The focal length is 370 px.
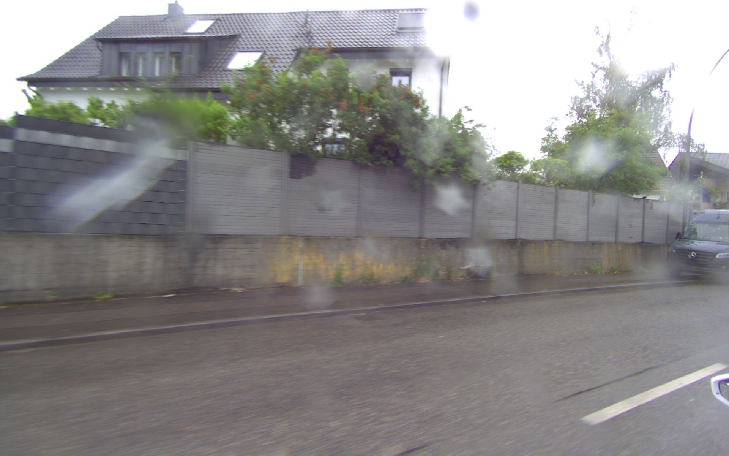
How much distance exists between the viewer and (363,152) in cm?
909

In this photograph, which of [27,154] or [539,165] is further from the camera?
[539,165]

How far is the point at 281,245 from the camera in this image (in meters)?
8.15

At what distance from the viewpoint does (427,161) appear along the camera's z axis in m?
9.02

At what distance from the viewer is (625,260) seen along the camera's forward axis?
49.3ft

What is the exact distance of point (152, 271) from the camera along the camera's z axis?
691cm

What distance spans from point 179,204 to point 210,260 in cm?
119

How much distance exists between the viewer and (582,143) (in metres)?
14.3

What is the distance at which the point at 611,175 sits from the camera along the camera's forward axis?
48.7 ft

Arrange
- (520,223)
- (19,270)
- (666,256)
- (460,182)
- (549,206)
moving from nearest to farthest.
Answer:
(19,270) < (460,182) < (520,223) < (549,206) < (666,256)

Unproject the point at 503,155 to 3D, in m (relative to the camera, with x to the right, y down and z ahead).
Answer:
(4.34, -2.32, 11.94)

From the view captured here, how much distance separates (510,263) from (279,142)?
792cm

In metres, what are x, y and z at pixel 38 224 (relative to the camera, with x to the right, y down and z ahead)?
(-5.46, -0.11, 6.20)

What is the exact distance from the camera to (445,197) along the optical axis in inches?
417

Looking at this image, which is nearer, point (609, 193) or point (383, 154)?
point (383, 154)

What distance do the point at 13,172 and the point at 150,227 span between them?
6.82 ft

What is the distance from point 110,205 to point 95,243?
0.68 m

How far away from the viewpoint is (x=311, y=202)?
8578 millimetres

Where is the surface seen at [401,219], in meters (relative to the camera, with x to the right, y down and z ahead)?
(0.91, -0.29, 9.84)

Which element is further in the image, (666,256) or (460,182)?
(666,256)

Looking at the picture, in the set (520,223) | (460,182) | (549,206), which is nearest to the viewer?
(460,182)

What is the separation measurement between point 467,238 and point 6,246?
10.0 meters

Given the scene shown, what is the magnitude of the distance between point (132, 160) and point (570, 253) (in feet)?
43.7
